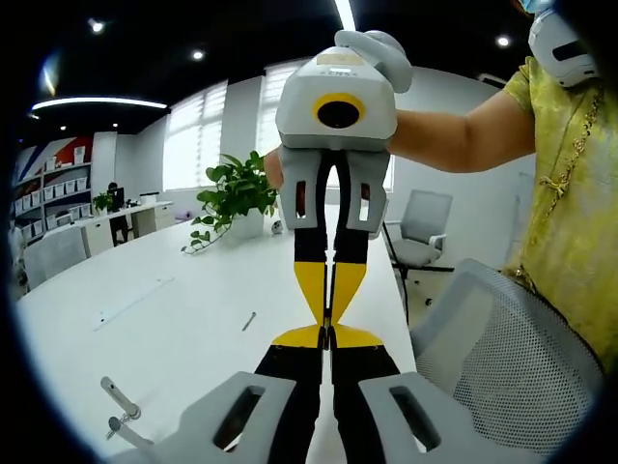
The loose cotter pin near (247, 321) — depth?
A. 0.174 metres
B. 0.325 metres
C. 0.050 metres
D. 0.093 metres
Answer:
B.
How far is the potted plant near (235, 193) from where the picture was taken?
A. 1.911 metres
B. 0.972 metres
C. 1.363 metres
D. 0.694 metres
Answer:
D.
Is the point at (204, 90) at a shallower depth than the point at (419, 338)?
A. No
B. Yes
Answer:
A.
Could you work out the distance between the potted plant near (235, 193) and the point at (149, 240)?
A. 0.550 metres
B. 0.173 metres
C. 0.981 metres
D. 0.308 metres
Answer:
A.
Camera-to-point at (188, 146) range?
A. 1.794 metres
B. 2.759 metres
Answer:
B.
Tell me the depth offset from the point at (149, 240) to the point at (468, 245).
A. 0.462 metres
B. 0.272 metres
C. 0.782 metres
D. 1.324 metres
Answer:
D.
How far away does the point at (441, 183) sit from the point where this was shot?
A. 0.267 metres
B. 1.020 metres
C. 1.993 metres
D. 0.522 metres
Answer:
C.
From where this photo was taken, how far away is the point at (406, 359)?
A. 0.145 metres
B. 0.245 metres
Answer:
B.
